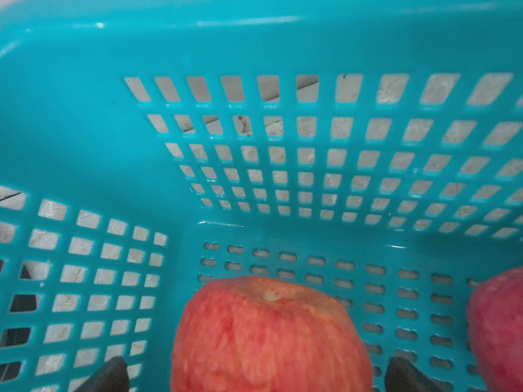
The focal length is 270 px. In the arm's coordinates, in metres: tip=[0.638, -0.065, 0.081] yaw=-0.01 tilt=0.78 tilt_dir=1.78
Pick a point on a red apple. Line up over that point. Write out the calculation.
Red apple: pixel (270, 356)
Going straight down, the gripper lands at: (259, 364)
Error right in the picture ~ 0.007 m
Error up in the picture ~ 0.006 m
Picture right, in the arm's axes = (cos(yaw), sin(yaw)) = (cos(-0.01), sin(-0.01)) = (1.000, -0.010)
Picture up, in the arm's axes = (-sin(yaw), cos(yaw)) = (0.010, 1.000)
Move = error right * picture right + error up * picture up = 0.007 * (1.000, -0.010) + 0.006 * (0.010, 1.000) = (0.007, 0.006) m
Target = tip + move = (0.638, -0.065) + (0.007, 0.006) = (0.645, -0.059) m
Length of the move = sqrt(0.007**2 + 0.006**2) = 0.009 m
Lined up already (within 0.02 m)? 0.009 < 0.02, so yes
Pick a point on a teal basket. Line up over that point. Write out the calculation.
Teal basket: pixel (72, 108)
Going straight down, the gripper lands at: (259, 364)
Error right in the picture ~ -0.057 m
Error up in the picture ~ 0.077 m
Picture right, in the arm's axes = (cos(yaw), sin(yaw)) = (cos(-0.01), sin(-0.01)) = (1.000, -0.010)
Picture up, in the arm's axes = (-sin(yaw), cos(yaw)) = (0.010, 1.000)
Move = error right * picture right + error up * picture up = -0.057 * (1.000, -0.010) + 0.077 * (0.010, 1.000) = (-0.056, 0.078) m
Target = tip + move = (0.638, -0.065) + (-0.056, 0.078) = (0.582, 0.013) m
Length of the move = sqrt((-0.056)**2 + 0.078**2) = 0.096 m
Lined up already (within 0.02 m)? 0.096 >= 0.02, so no
